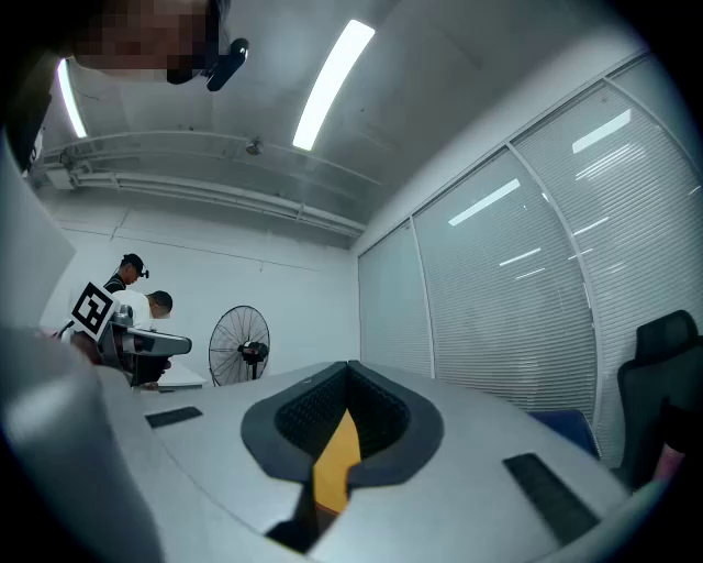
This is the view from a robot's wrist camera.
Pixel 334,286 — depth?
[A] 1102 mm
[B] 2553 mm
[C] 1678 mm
[B] 2553 mm

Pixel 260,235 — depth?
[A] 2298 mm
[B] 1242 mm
[A] 2298 mm

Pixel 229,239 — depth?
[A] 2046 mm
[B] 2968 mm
[A] 2046 mm

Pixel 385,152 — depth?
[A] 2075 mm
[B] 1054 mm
[A] 2075 mm

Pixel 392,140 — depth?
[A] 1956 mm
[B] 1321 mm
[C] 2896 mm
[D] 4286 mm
[A] 1956 mm

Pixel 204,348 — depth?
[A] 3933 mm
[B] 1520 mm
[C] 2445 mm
[B] 1520 mm

